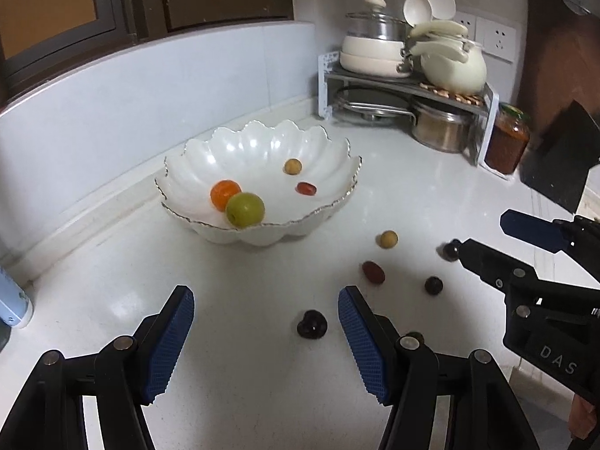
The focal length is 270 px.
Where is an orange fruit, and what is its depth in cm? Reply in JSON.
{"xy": [225, 194], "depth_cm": 36.3}
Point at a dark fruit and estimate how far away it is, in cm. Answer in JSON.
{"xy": [312, 323], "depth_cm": 23.1}
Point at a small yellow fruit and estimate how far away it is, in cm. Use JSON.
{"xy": [293, 166], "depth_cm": 43.0}
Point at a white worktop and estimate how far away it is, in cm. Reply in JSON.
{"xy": [251, 383], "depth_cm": 21.1}
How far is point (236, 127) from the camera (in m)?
0.525
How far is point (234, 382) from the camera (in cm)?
21.3
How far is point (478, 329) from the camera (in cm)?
20.9
